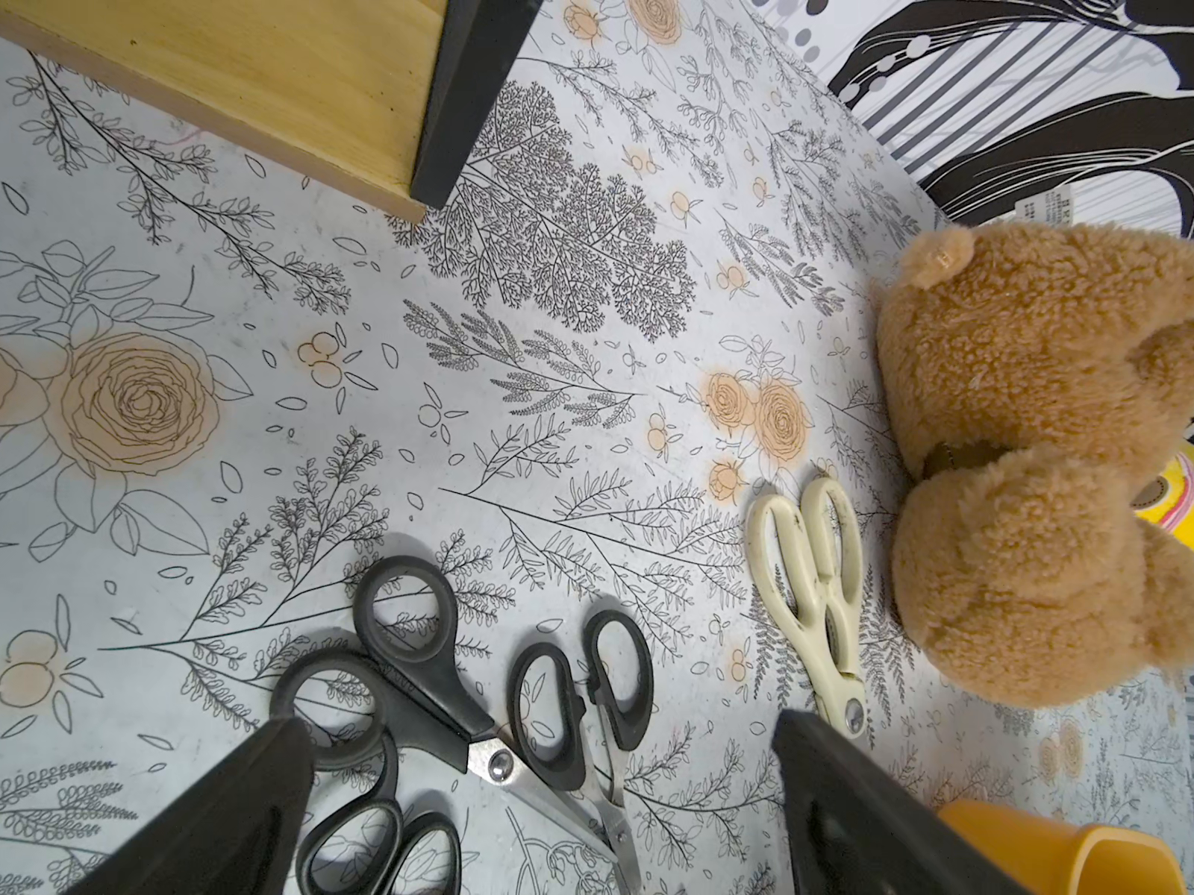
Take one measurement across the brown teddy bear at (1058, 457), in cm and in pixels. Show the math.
Real size ≈ 21.4 cm
Endpoints: (1058, 229), (1058, 703)
Apparent size = 703 − 229 = 474 px
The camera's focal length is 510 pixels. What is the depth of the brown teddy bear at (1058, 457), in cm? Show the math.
Depth = focal length × real size / apparent size = 510 × 21.4 / 474 = 23.0 cm
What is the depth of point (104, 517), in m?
0.138
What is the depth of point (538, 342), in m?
0.211
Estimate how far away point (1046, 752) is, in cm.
36.9
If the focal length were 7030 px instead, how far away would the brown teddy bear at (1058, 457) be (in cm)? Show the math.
Depth = focal length × real size / apparent size = 7030 × 21.4 / 474 = 317.4 cm
